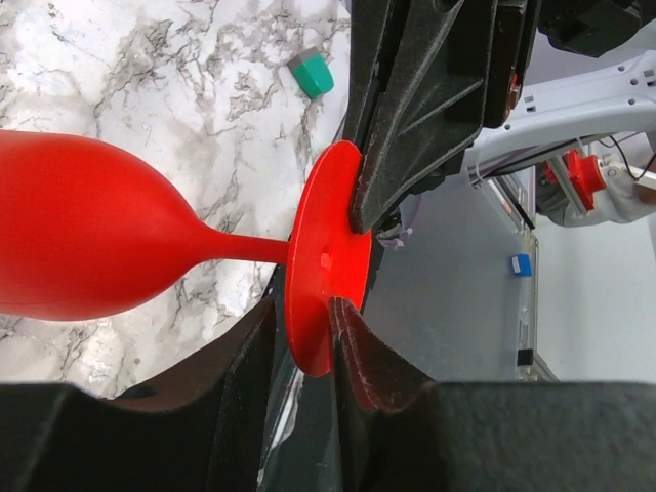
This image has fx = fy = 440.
(1) How far away from the viewer does pixel (x=617, y=112) sit? Say it as you would aloud.
Solution: Forty-one centimetres
(2) depth of pixel (x=262, y=151)
Say it as you would aloud.
Solution: Forty-five centimetres
(3) whats closer to the camera pixel (x=260, y=138) or pixel (x=109, y=397)
Solution: Pixel (x=109, y=397)
(4) i need the depth for pixel (x=163, y=329)
Say it as you would aloud.
Solution: Thirty-three centimetres
(5) Is pixel (x=195, y=183) at less than 80 centimetres from the camera?
Solution: Yes
(6) If I'm looking through this camera, how far away is pixel (x=267, y=292)? Say it as you would aloud.
Solution: Forty-one centimetres
